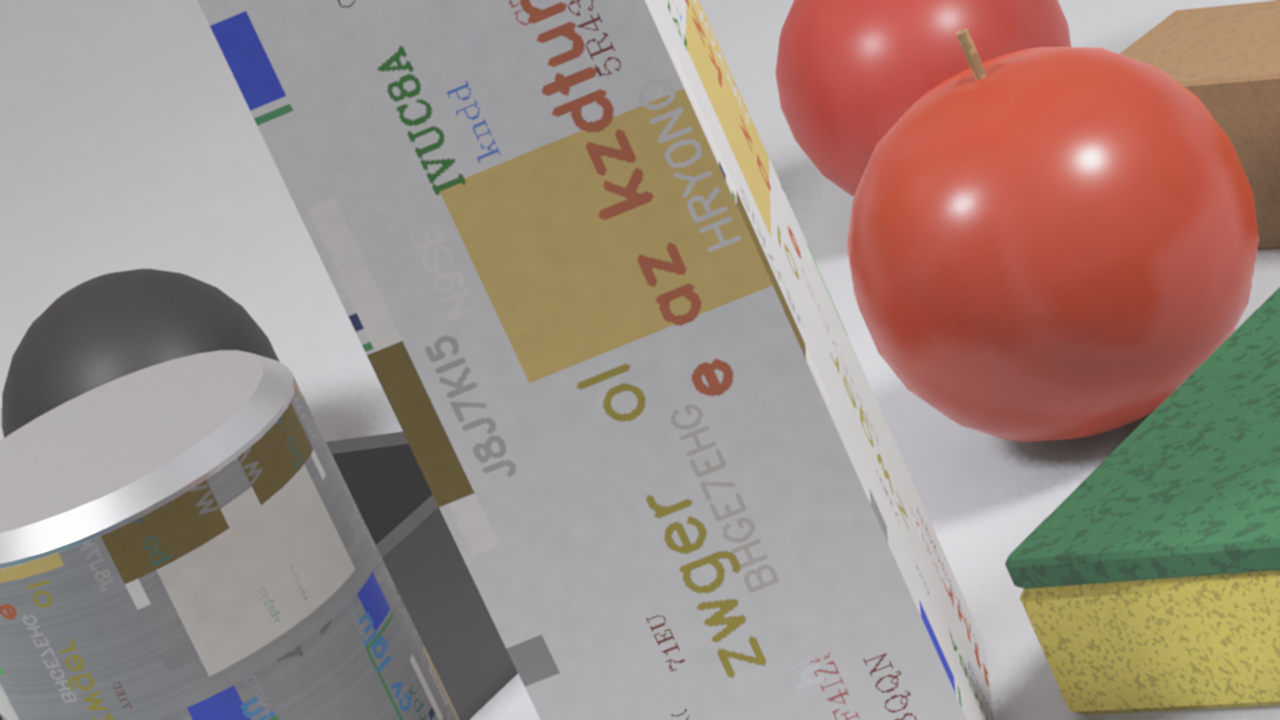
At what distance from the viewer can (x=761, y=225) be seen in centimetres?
89.5

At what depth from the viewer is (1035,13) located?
119.3 cm

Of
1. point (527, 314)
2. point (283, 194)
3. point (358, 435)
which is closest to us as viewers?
point (527, 314)

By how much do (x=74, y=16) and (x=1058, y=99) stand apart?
831 mm

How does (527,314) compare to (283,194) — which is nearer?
(527,314)

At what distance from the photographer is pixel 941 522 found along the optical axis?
1.042m

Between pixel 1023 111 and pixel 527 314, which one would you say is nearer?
pixel 527 314

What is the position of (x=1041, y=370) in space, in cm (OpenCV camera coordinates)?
(7.8, 0.2, 101.6)

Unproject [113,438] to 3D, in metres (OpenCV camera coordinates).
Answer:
(-0.094, 0.014, 0.934)

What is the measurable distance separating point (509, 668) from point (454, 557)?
27 mm

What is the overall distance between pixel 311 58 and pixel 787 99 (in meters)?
0.352

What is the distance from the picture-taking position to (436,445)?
0.888 metres

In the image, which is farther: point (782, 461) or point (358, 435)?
point (358, 435)

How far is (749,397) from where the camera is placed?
0.884 m

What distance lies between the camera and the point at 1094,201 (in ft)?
3.306

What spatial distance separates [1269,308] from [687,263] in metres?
0.150

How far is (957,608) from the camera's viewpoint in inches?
37.61

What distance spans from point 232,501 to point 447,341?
5.5 cm

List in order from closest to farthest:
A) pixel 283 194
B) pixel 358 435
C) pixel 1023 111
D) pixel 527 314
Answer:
pixel 527 314 < pixel 1023 111 < pixel 358 435 < pixel 283 194

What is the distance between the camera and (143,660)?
2.987 ft

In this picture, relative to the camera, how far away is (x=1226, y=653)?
89.9cm

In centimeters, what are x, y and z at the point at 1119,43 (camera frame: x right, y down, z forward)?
(11.7, -7.7, 127.9)

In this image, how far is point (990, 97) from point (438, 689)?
171 mm
